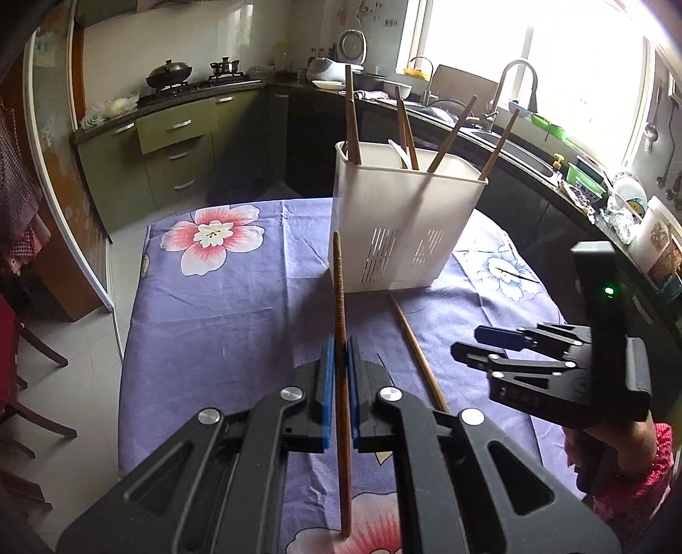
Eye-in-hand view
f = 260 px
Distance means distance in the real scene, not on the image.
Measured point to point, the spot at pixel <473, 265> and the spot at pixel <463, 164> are 7 inches apart.
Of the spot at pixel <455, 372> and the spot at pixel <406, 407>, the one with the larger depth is the spot at pixel <455, 372>.
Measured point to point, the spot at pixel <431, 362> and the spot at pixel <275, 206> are 13 inches apart.
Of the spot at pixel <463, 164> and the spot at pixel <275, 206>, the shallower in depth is the spot at pixel <463, 164>.
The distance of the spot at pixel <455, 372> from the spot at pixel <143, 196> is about 73 inches.
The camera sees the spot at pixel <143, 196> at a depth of 51 inches.
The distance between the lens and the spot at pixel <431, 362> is 10 inches.
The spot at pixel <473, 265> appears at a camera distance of 15 inches.
